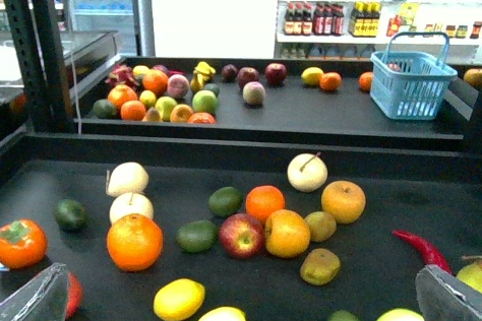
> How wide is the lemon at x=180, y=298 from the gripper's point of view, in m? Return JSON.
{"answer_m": 0.076}
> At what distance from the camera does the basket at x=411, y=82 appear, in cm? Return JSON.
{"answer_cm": 131.9}
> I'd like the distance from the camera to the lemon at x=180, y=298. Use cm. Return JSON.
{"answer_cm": 60.2}
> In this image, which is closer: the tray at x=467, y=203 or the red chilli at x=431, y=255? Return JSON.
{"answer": "red chilli"}
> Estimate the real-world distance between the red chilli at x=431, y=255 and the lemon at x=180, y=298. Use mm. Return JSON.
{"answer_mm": 453}
